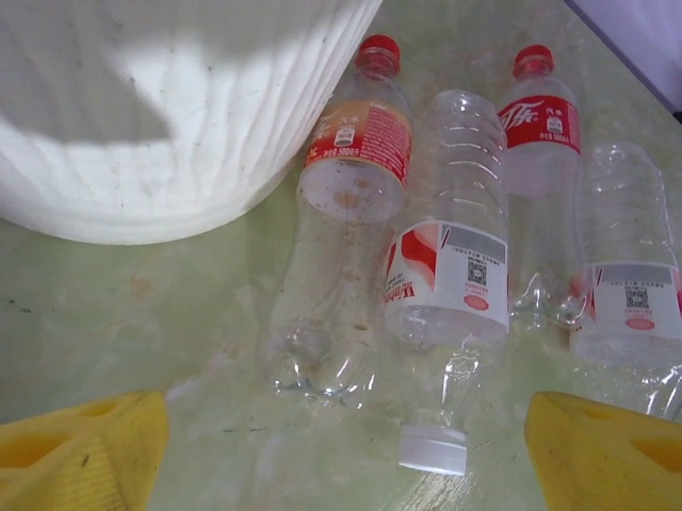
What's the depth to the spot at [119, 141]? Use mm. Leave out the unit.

130

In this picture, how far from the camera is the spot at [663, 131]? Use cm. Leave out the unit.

45.0

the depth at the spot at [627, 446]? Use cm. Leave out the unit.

6.6

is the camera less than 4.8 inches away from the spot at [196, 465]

Nope.

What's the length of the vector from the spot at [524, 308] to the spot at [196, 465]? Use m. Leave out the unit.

0.227

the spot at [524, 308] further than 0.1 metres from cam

Yep.

